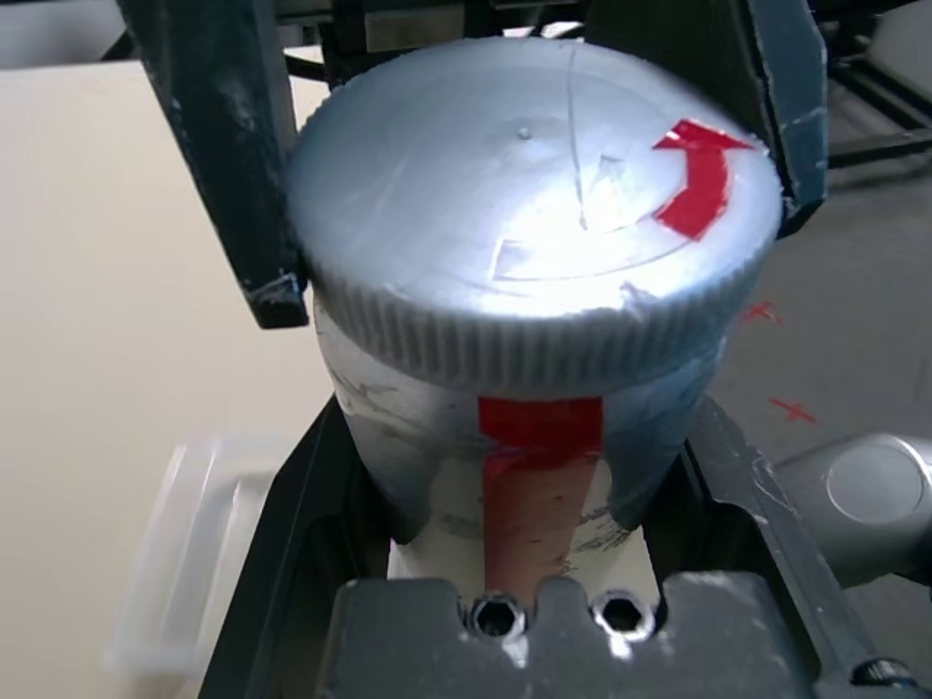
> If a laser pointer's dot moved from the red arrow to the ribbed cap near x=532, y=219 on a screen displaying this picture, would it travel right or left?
left
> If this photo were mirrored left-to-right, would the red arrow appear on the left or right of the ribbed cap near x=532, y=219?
left
